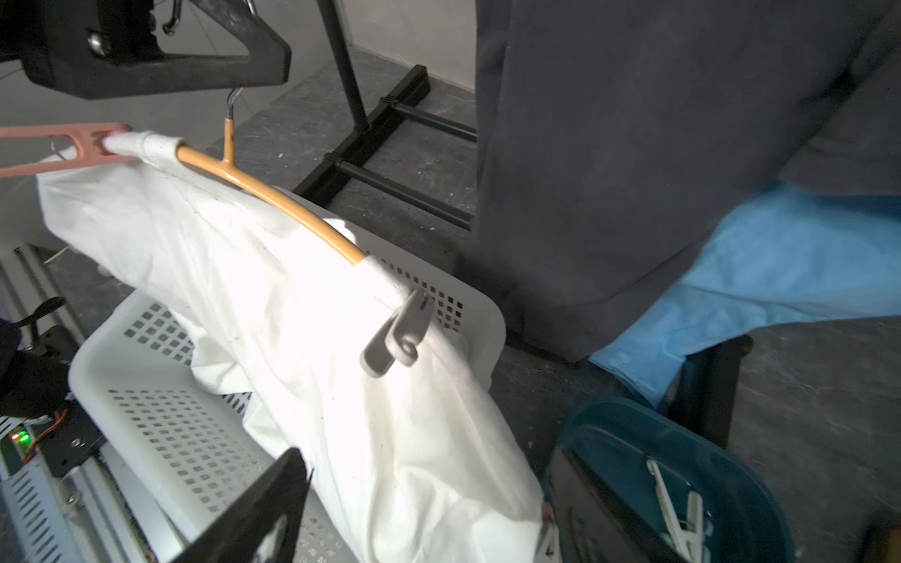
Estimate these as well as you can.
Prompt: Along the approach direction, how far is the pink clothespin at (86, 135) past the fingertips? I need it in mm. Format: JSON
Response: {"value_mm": 150}

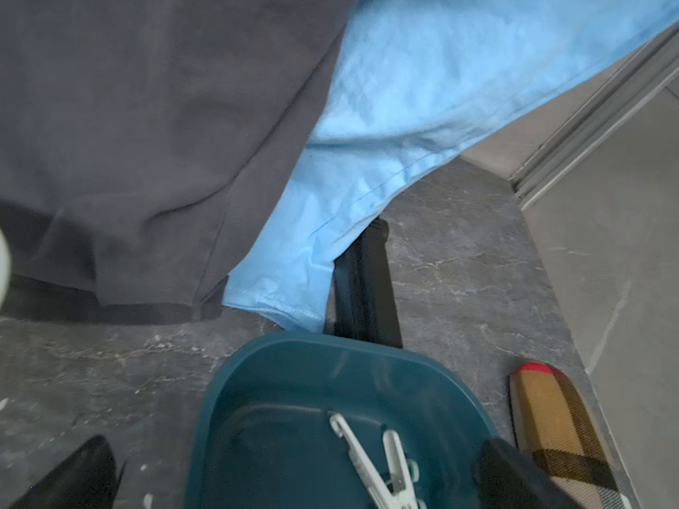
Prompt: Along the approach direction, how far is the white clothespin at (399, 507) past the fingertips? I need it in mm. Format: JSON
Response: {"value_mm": 63}

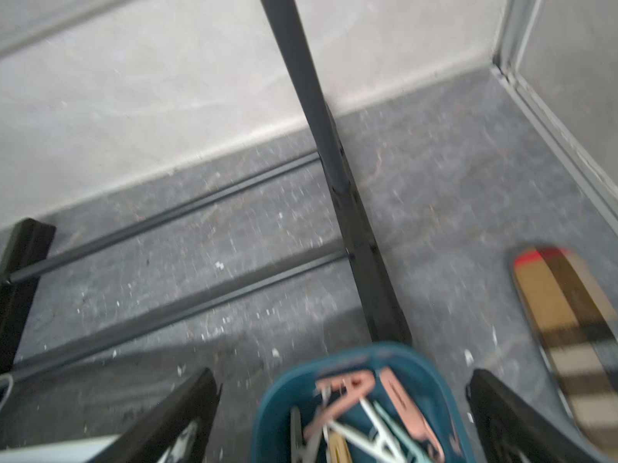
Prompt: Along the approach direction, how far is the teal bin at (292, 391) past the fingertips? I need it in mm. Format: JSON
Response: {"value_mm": 82}

